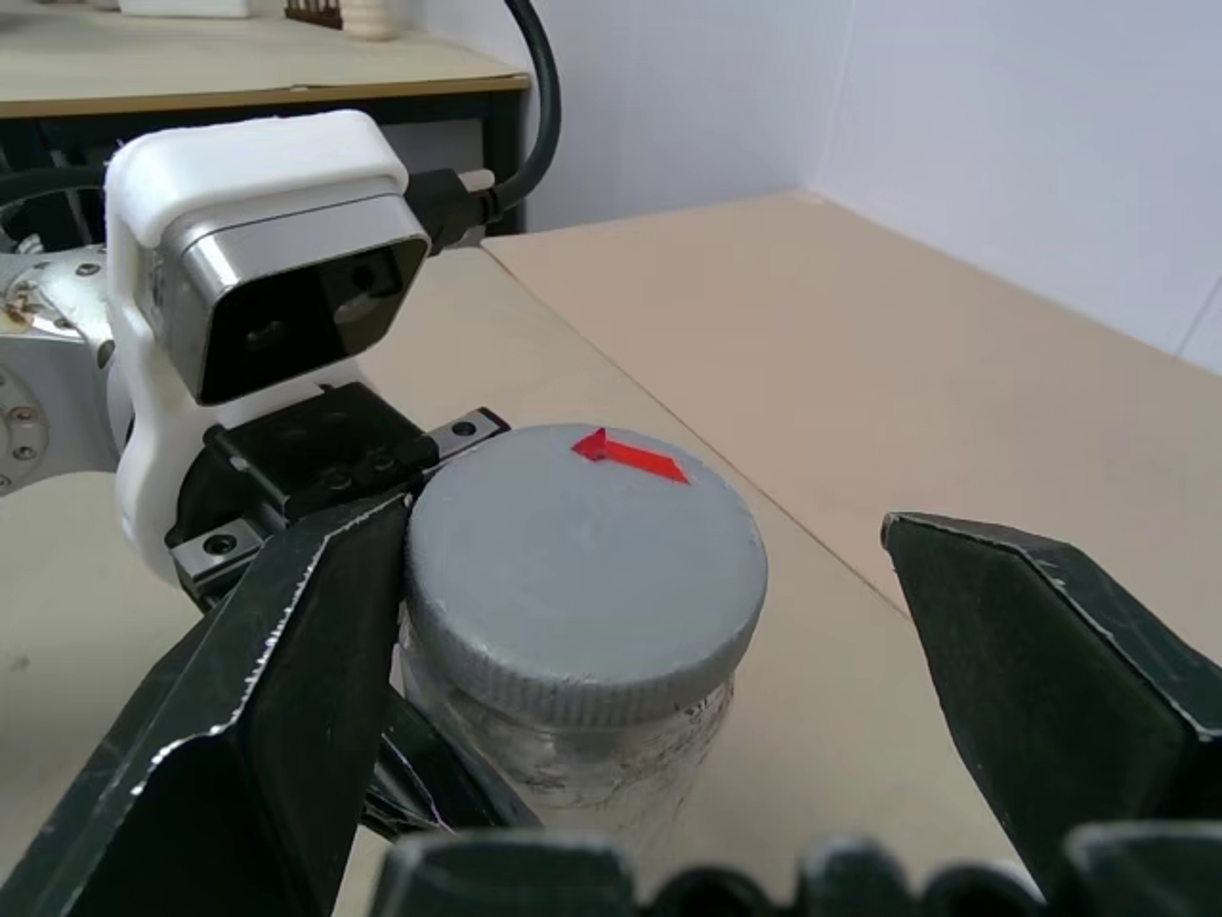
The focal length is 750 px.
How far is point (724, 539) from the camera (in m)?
0.10
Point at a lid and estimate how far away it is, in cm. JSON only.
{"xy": [587, 583], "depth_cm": 8.8}
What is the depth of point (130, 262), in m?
0.12
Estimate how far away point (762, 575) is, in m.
0.10
